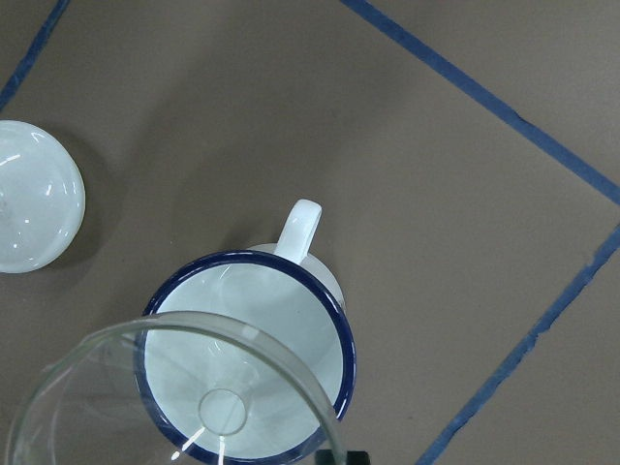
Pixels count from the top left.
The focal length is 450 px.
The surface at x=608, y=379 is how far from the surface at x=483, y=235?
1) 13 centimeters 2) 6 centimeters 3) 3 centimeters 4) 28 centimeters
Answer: 1
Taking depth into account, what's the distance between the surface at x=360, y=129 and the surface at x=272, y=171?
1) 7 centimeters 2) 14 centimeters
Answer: 1
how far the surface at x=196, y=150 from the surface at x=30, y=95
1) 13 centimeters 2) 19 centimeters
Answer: 1
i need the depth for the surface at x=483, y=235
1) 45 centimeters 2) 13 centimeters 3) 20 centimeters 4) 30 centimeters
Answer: 4
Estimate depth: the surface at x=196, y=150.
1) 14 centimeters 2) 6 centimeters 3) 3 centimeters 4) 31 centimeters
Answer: 4
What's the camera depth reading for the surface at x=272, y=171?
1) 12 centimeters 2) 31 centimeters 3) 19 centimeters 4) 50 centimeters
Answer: 2
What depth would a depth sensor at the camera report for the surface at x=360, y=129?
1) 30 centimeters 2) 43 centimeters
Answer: 1
